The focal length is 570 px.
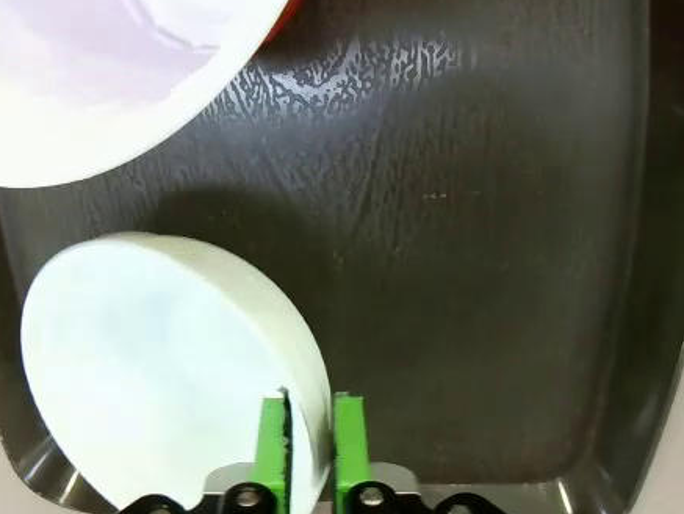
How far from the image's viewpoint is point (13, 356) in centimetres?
22.4

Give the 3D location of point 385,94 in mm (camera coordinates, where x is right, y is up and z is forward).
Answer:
(14, 52, 178)

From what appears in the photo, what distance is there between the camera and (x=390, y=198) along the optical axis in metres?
0.191

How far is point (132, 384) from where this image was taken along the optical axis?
0.170 m

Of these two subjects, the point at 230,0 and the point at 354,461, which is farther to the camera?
the point at 230,0

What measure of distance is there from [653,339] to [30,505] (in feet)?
1.111

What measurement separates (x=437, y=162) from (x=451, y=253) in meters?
0.033

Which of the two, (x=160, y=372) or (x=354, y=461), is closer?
(x=354, y=461)

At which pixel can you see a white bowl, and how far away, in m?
[155, 361], 0.165 m

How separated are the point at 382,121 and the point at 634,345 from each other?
12.7 cm

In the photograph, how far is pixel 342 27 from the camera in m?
0.171

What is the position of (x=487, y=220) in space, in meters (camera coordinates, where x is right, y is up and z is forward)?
(0.050, 0.013, 0.191)

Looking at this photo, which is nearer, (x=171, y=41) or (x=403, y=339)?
(x=171, y=41)

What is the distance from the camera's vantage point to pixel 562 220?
188 mm

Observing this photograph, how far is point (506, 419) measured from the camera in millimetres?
221

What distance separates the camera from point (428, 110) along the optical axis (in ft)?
0.586

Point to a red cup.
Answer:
(60, 18)

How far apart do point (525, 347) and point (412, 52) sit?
115 millimetres

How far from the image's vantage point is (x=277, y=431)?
4.86 inches
